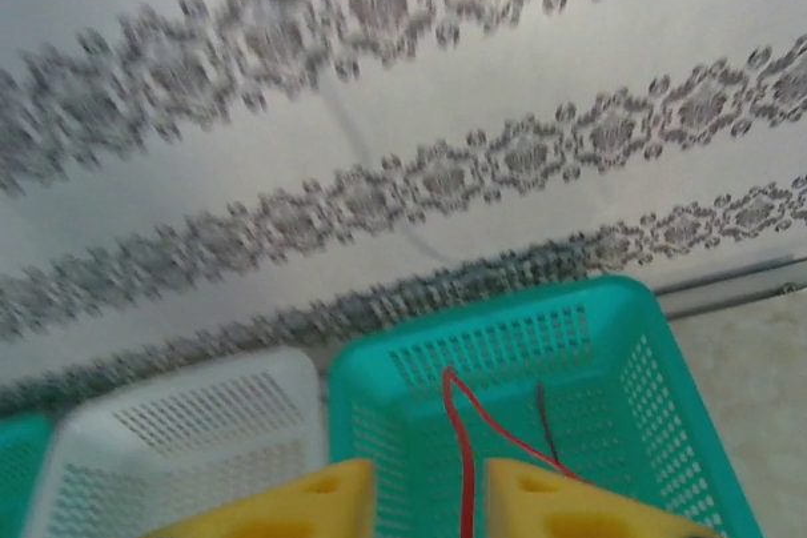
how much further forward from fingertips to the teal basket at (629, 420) around 28 cm
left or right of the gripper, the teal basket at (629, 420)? right
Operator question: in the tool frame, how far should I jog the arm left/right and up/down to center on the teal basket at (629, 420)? right by 17 cm / down by 22 cm
